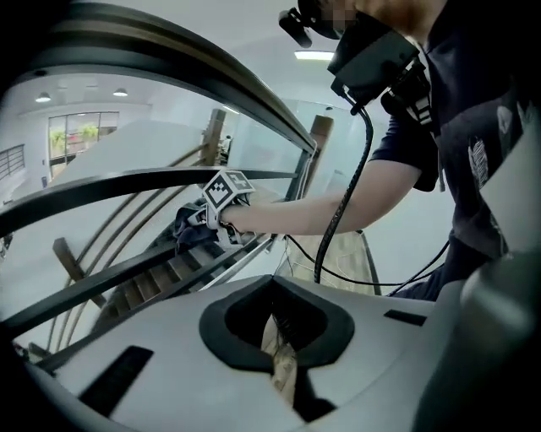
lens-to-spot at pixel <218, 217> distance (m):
0.245
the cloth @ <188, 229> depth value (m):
0.296
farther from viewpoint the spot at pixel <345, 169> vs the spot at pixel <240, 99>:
spot at pixel <345, 169>
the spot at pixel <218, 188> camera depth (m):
0.237
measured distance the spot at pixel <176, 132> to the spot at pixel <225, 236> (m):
1.636
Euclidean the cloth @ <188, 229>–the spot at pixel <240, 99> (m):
0.322
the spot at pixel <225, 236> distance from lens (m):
0.265
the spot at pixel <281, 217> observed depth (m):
0.228
